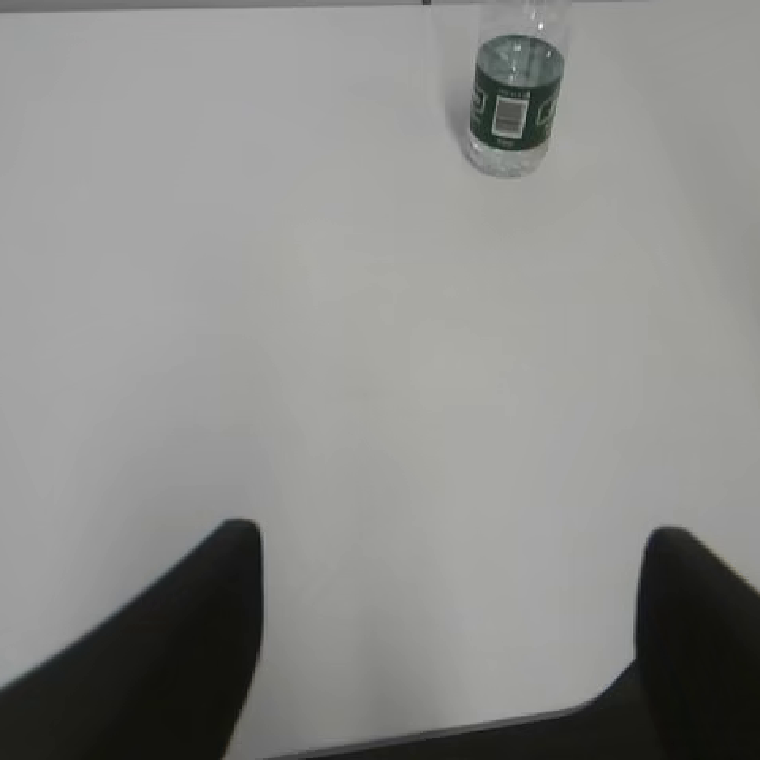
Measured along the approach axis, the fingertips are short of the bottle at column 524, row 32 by 421 mm.
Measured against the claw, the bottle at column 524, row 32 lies right.
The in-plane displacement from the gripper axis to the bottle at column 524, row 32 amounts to 44 mm right and 85 mm up.
